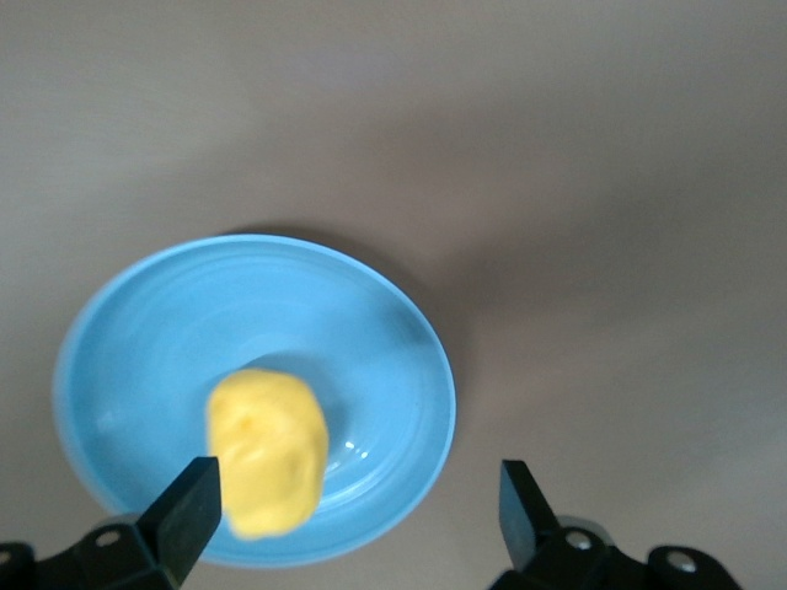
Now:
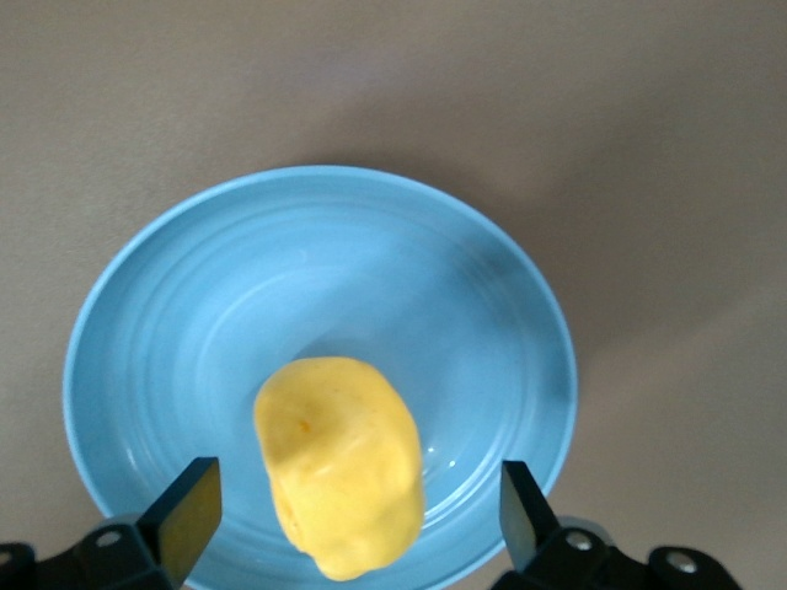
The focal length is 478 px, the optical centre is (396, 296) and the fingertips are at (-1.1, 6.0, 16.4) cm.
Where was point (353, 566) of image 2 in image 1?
[257, 529]
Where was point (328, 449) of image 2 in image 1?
[258, 444]
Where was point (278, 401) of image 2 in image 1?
[229, 400]
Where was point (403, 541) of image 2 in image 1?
[300, 517]
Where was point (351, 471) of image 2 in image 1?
[271, 462]
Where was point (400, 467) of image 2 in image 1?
[307, 465]
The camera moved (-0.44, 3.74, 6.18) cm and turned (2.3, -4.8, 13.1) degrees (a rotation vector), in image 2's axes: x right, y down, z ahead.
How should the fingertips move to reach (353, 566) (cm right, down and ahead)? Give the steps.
In image 1: (257, 529)
Lens distortion: small
Without the rotation = (257, 529) rotated by (-2.3, 4.8, -13.1) degrees = (355, 570)
Parallax in y = 570 − 566 = 4 px, too small to triangulate
Estimated depth ≈ 18.2 cm
Right of the camera = (x − centre x) × depth / focal length = (353 − 396) × 18.2 / 478 = -1.6 cm
Down from the camera = (y − centre y) × depth / focal length = (566 − 296) × 18.2 / 478 = 10.3 cm
Offset = (right, down, depth) − fingertips = (-1.6, 10.3, 18.2) − (-1.1, 6.0, 16.4) = (-0.5, 4.3, 1.8) cm
Between the fingers? no
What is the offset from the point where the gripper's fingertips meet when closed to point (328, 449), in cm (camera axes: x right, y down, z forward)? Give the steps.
In image 1: (258, 444)
Lens distortion: small
Without the rotation = (258, 444) rotated by (-2.3, 4.8, -13.1) degrees = (337, 485)
Parallax in y = 485 − 449 = 36 px
Pixels from centre = 485 − 296 = 189 px
Depth = (focal length × move down − pixels from centre × move ahead) / parallax = (478 × 3.74 − 189 × 6.18) / 36 = (1787.72 − 1168.02) / 36 = 619.7 / 36 = 17.2 cm
Right of the camera = (x − centre x) × depth / focal length = (328 − 396) × 17.2 / 478 = -2.4 cm
Down from the camera = (y − centre y) × depth / focal length = (449 − 296) × 17.2 / 478 = 5.5 cm
Offset = (right, down, depth) − fingertips = (-2.4, 5.5, 17.2) − (-1.1, 6.0, 16.4) = (-1.3, -0.5, 0.8) cm
Between the fingers? maybe
